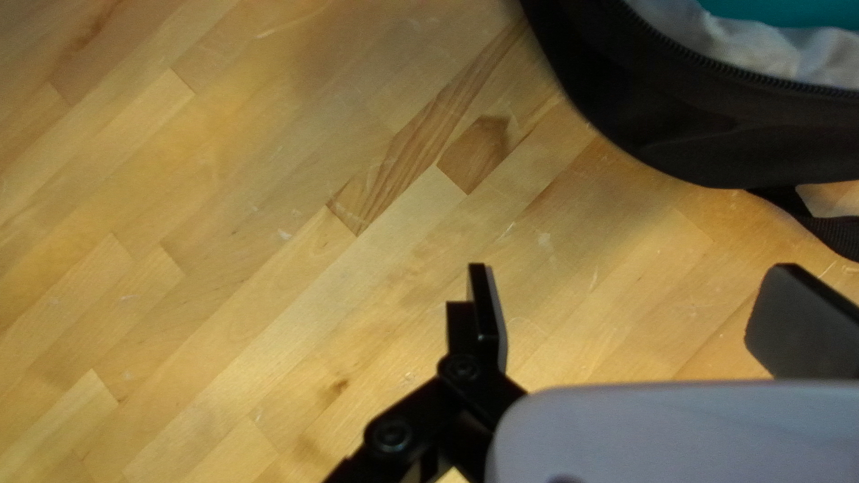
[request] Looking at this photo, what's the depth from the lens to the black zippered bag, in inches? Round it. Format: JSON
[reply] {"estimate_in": 8}
